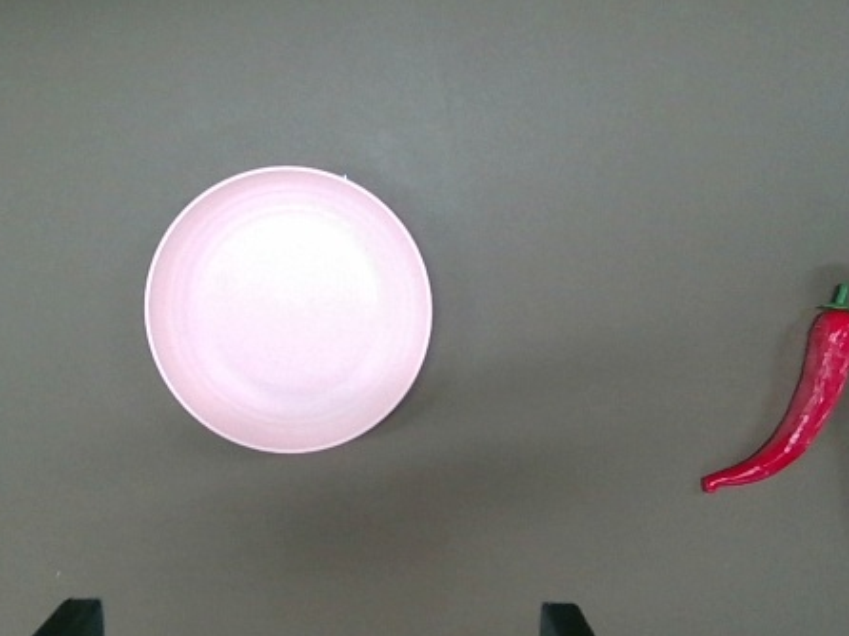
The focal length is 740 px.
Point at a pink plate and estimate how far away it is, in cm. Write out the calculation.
Pixel: (286, 288)
Endpoints: (145, 310), (431, 310)
Apparent span = 431 − 145 = 286 px
True span ≈ 19.6 cm
Depth = focal length × true span / apparent span = 740 × 19.6 / 286 = 50.7 cm
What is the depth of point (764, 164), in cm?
51.9
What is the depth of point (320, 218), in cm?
51.7
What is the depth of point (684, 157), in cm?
51.9
